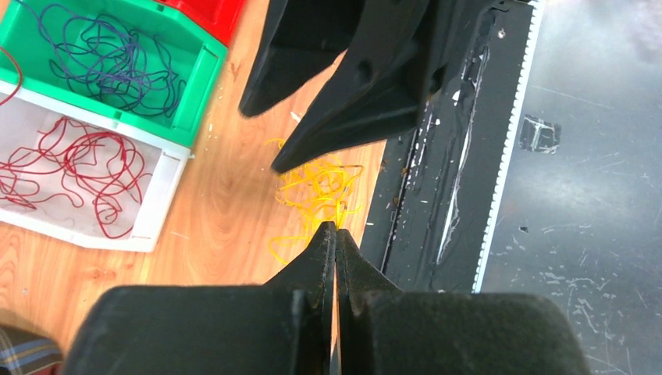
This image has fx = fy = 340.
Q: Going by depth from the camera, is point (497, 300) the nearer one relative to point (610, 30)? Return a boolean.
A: True
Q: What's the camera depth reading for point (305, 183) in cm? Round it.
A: 41
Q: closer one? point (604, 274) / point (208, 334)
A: point (208, 334)
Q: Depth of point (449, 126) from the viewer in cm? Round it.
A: 44
